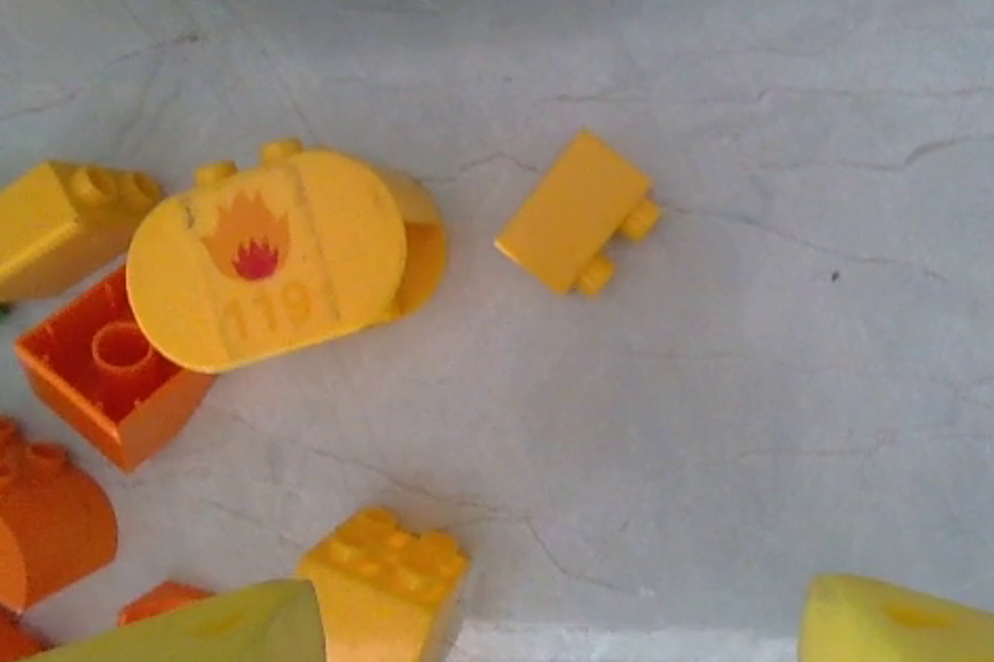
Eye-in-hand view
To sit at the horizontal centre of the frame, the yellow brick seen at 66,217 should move right.
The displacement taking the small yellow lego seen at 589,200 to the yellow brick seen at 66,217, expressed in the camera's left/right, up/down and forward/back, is 113 millimetres left, 3 millimetres down and 1 millimetre forward.
